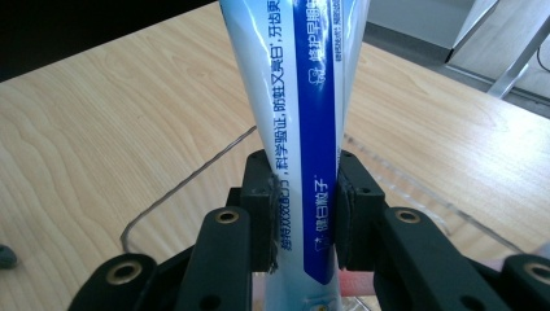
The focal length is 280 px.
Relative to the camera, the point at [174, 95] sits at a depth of 318 mm.
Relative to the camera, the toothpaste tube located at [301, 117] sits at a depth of 73 mm.
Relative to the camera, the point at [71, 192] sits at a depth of 237 mm.
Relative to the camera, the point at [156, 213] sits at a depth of 223 mm.
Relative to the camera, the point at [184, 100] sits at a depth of 312 mm.
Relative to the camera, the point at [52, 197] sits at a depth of 235 mm.
